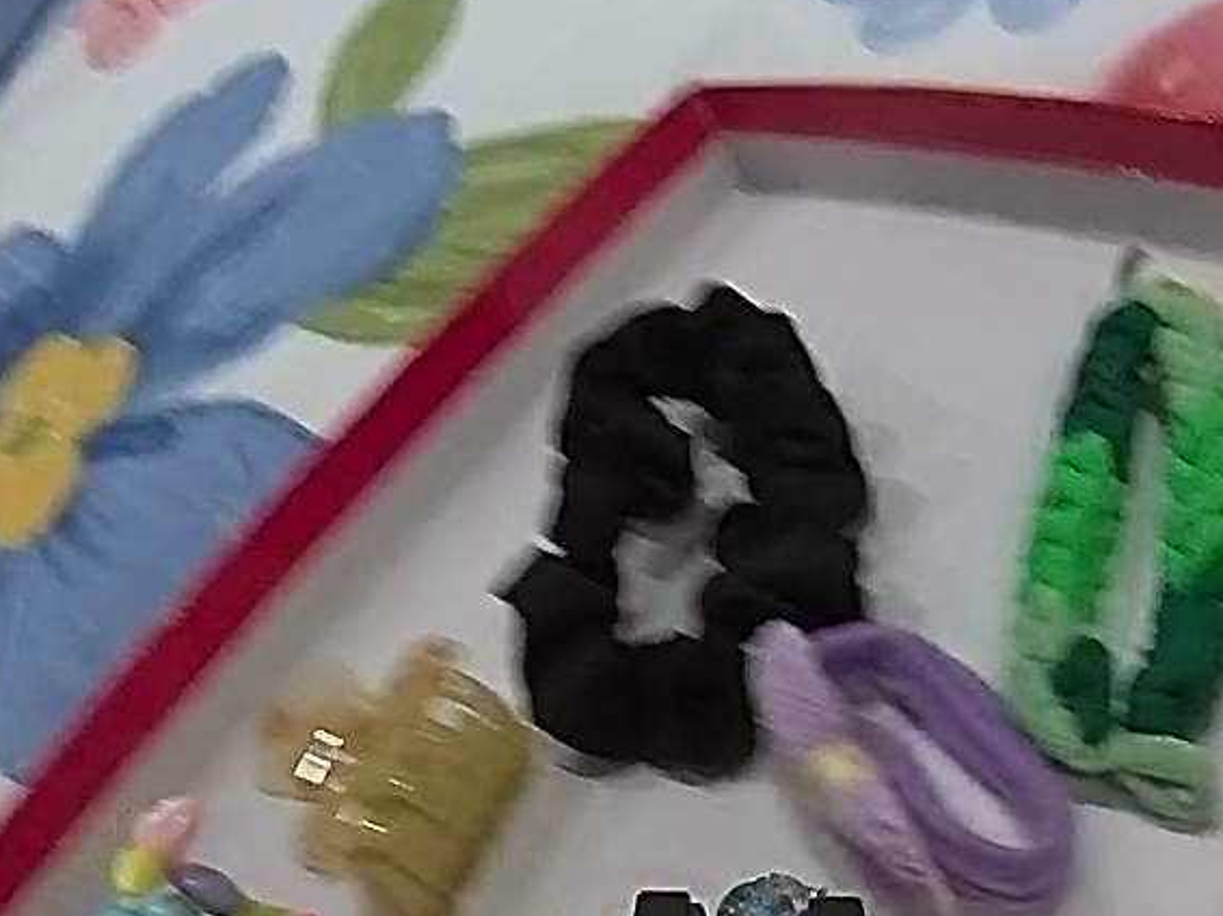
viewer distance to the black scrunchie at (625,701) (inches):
8
